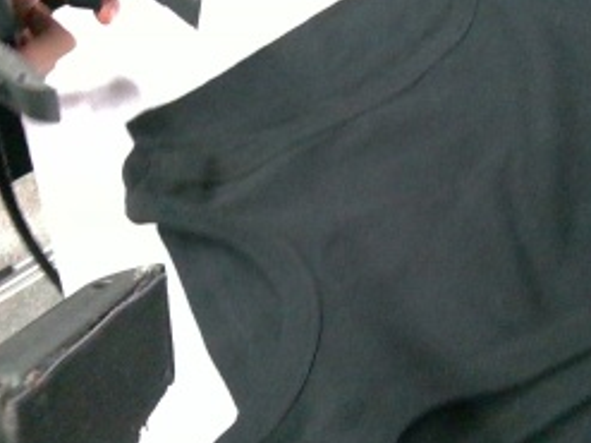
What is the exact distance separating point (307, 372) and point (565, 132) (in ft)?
0.499

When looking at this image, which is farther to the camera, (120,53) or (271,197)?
(120,53)

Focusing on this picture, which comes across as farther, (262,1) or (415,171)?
(262,1)

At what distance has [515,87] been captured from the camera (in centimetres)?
24.6

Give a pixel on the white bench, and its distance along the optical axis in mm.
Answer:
(82, 164), 336 mm

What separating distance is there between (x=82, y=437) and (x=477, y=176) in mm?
194

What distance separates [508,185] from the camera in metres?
0.213

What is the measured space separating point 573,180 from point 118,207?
0.758 ft

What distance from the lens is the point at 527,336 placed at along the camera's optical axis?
169 mm

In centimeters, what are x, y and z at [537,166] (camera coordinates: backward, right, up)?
(-21.4, 10.5, 2.4)

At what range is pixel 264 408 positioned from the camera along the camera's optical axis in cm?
19.0

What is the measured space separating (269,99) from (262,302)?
0.138 meters

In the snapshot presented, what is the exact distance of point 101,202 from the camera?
30.7 cm

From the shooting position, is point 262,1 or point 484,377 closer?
point 484,377

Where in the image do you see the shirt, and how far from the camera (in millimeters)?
(537, 195), 205 millimeters

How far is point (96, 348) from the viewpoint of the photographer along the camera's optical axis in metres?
0.072

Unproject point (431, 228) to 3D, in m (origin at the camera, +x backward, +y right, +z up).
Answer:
(-0.215, 0.058, -0.003)

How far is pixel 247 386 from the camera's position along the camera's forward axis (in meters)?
0.199

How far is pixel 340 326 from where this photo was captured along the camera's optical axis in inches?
7.90
